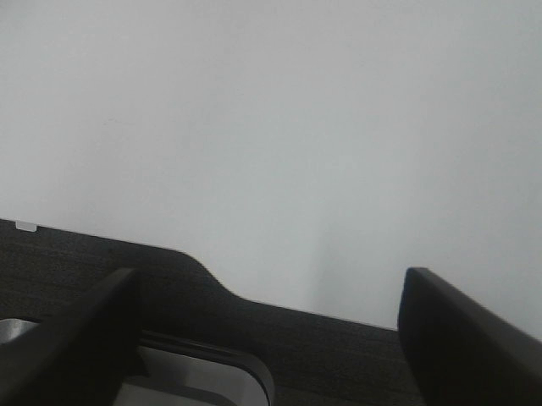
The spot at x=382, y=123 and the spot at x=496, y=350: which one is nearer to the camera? the spot at x=496, y=350
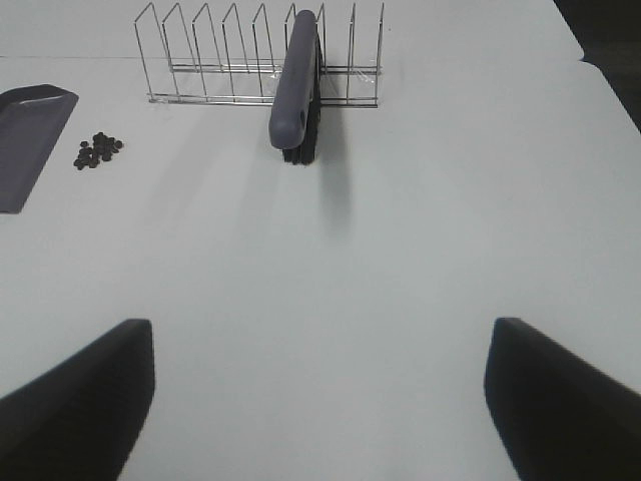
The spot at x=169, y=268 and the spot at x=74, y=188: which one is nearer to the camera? the spot at x=169, y=268
